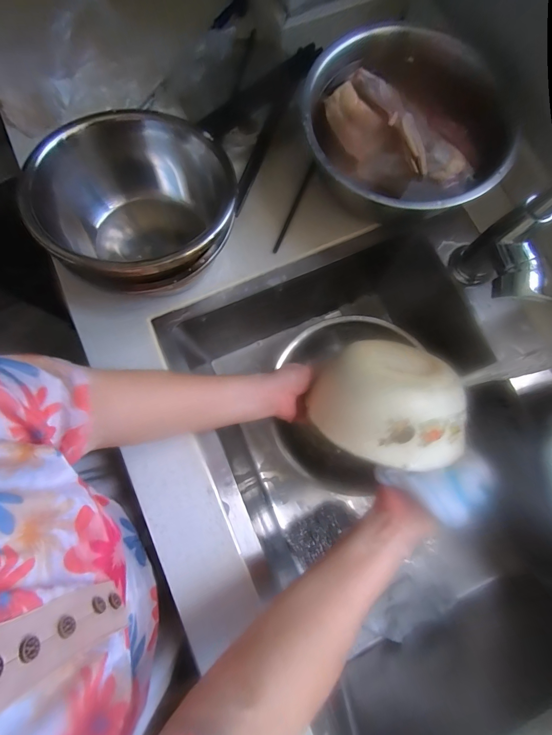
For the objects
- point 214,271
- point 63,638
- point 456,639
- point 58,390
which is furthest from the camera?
point 456,639

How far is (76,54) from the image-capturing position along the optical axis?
0.418 meters

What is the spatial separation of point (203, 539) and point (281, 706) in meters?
0.161

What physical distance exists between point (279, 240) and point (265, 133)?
0.476ft

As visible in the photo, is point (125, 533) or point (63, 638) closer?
point (63, 638)

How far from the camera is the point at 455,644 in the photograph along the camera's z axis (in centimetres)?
50.1

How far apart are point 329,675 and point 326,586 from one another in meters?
0.060

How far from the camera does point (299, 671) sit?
0.820ft

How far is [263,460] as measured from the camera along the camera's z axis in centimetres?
56.6

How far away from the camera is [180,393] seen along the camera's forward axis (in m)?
0.335

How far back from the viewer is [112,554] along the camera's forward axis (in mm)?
281

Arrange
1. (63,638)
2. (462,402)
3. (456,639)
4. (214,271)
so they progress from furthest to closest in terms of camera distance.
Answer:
(456,639)
(214,271)
(462,402)
(63,638)

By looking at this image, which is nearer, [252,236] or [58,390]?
[58,390]

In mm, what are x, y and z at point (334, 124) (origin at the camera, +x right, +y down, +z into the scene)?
(73, -303, 407)

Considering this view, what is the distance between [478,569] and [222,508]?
440mm

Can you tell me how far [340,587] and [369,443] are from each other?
13.6 cm

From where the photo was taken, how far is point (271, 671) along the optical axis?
0.245m

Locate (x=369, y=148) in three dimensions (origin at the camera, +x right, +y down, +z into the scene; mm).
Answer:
(115, -269, 402)

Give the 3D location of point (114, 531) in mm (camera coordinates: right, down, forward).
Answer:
(-141, 143, 284)

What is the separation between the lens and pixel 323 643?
26.6cm

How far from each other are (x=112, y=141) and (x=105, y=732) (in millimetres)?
479

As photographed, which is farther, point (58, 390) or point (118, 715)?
point (58, 390)

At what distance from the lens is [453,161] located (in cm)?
37.9
